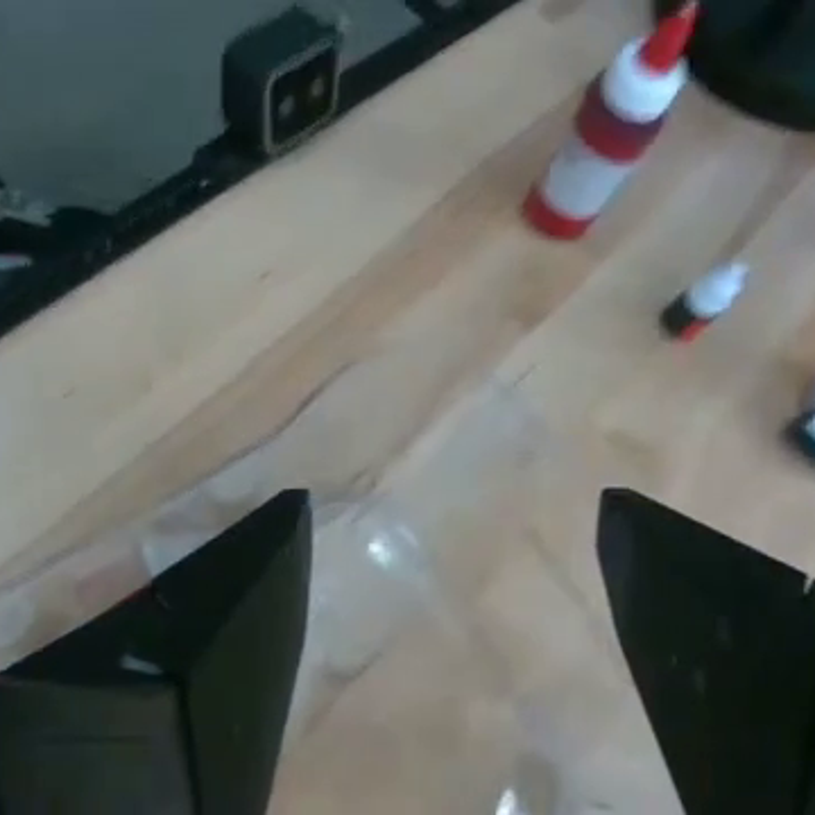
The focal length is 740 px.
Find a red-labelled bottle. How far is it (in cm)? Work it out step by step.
Pixel: (628, 98)
Edge pixels: (584, 97), (654, 138)
Size in pixels = sqrt((654 - 584)**2 + (138 - 97)**2) = 81 px
Real size ~ 3.3 cm
Distance from the camera = focal length * real size / size in pixels = 740 * 3.3 / 81 = 30.1 cm
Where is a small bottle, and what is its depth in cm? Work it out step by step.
Pixel: (705, 302)
Edge pixels: (669, 331), (746, 265)
Size in pixels = sqrt((746 - 669)**2 + (331 - 265)**2) = 101 px
Real size ~ 4.6 cm
Distance from the camera = focal length * real size / size in pixels = 740 * 4.6 / 101 = 33.7 cm
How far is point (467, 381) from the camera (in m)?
0.320
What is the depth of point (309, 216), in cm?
33.6
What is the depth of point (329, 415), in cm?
30.1
